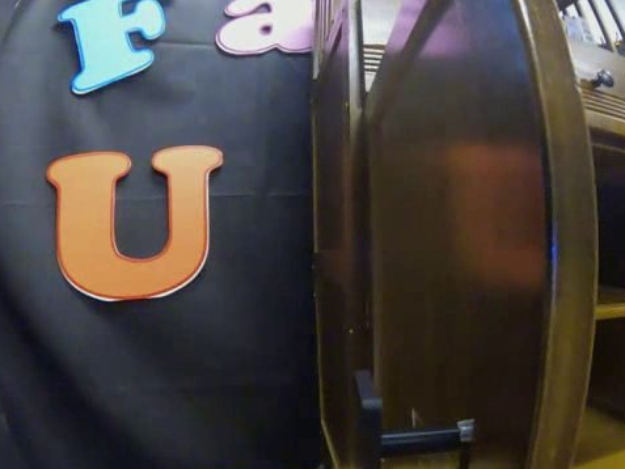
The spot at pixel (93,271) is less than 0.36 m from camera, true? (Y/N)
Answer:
N
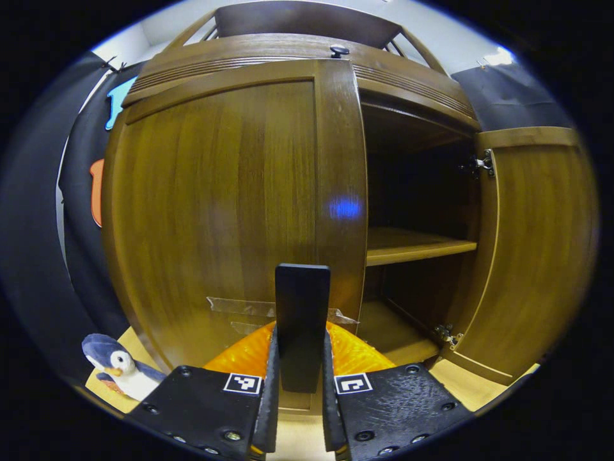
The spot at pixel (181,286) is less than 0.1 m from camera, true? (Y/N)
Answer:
N
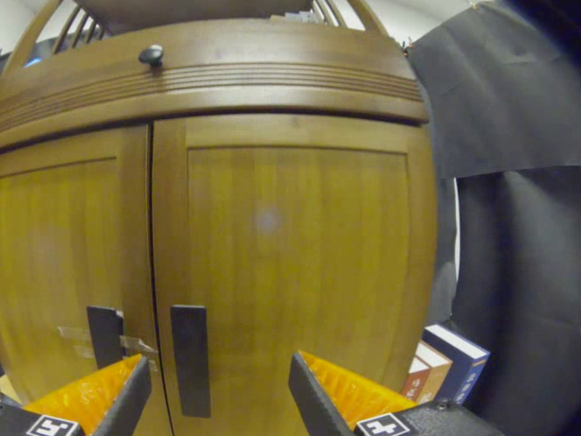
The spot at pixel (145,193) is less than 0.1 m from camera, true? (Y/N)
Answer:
N
